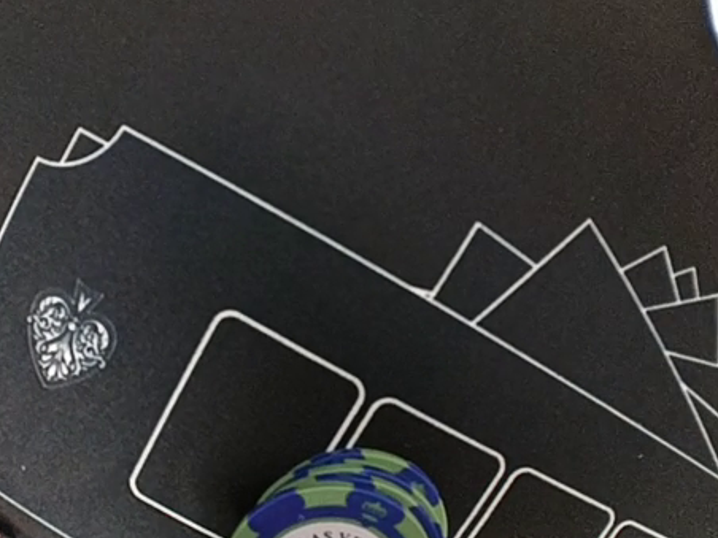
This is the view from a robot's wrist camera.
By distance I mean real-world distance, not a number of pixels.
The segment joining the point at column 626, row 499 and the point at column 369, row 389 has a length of 2.8 inches.
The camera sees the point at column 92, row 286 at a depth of 4.0 inches.
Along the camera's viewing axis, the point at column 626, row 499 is 4.5 inches out.
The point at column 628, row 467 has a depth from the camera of 4.5 inches.
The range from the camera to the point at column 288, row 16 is 4.0 inches.
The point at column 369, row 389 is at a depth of 4.2 inches.
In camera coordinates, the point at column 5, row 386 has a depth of 3.9 inches.
